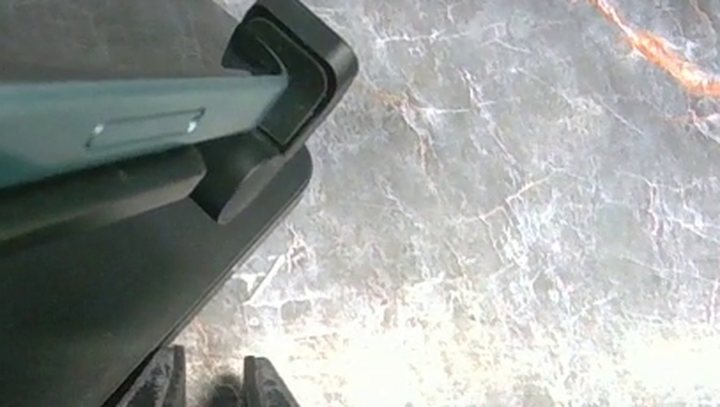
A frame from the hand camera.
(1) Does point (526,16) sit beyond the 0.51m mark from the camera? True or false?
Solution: False.
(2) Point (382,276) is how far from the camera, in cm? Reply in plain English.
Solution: The camera is separated from point (382,276) by 17.0cm.
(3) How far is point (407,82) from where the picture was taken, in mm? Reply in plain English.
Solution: Seen from the camera, point (407,82) lies at a depth of 191mm.
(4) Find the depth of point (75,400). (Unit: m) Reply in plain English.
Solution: Point (75,400) appears at a camera distance of 0.132m.
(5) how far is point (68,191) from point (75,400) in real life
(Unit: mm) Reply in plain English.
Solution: Straight-line distance, point (75,400) to point (68,191): 80mm.
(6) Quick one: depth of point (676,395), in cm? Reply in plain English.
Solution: From the lens, point (676,395) is about 18.5cm away.
